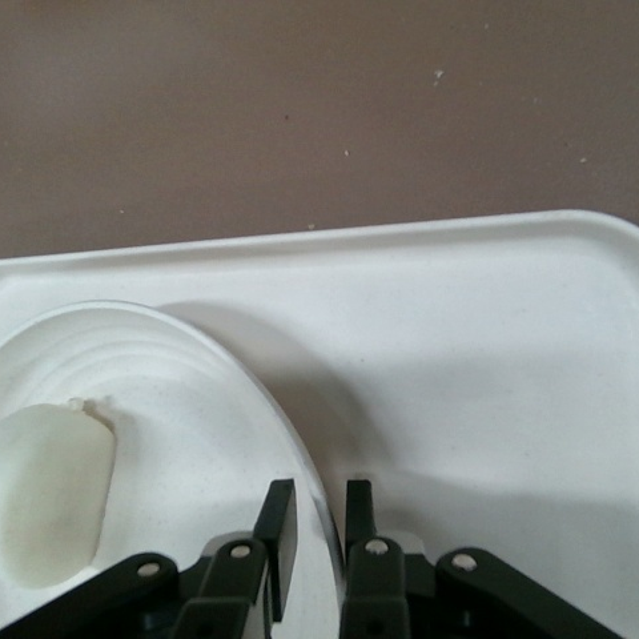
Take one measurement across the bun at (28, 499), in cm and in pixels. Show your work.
Real span: about 5.6 cm
Endpoints: (13, 583), (47, 404)
Span in pixels = sqrt((47 - 13)^2 + (583 - 404)^2) = 182 px
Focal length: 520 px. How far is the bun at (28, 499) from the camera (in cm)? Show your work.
Depth = focal length * real span / span in pixels = 520 * 5.6 / 182 = 16.0 cm
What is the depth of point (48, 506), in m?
0.16
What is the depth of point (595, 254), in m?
0.15
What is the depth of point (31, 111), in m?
0.25
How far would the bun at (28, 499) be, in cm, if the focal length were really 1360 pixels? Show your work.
Depth = focal length * real span / span in pixels = 1360 * 5.6 / 182 = 41.8 cm
